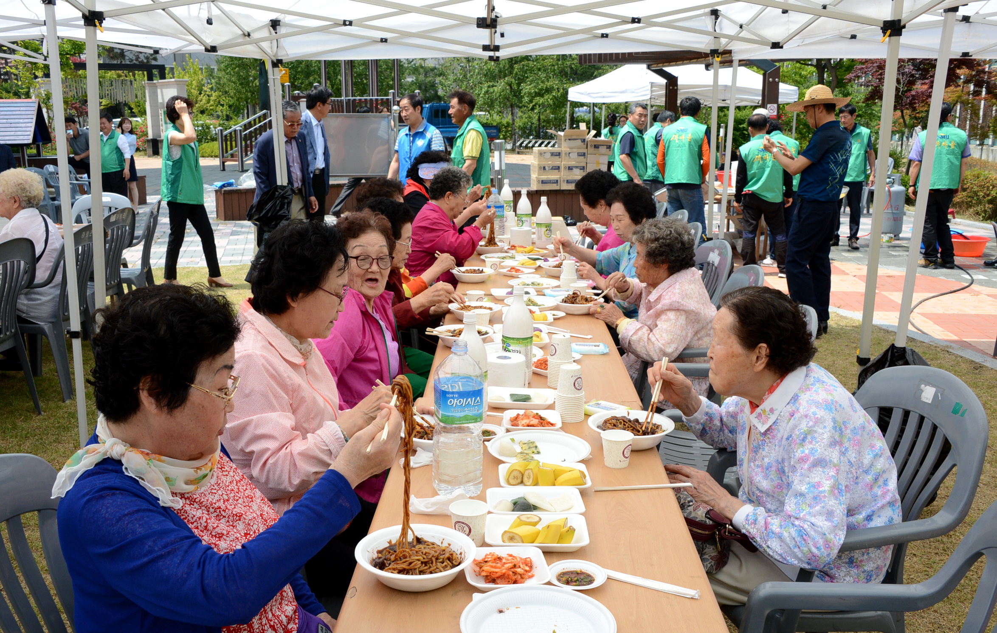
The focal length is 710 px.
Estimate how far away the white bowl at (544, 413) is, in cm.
249.6
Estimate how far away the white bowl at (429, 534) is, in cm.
163.8
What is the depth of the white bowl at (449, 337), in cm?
347.6
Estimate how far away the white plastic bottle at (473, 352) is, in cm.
255.5
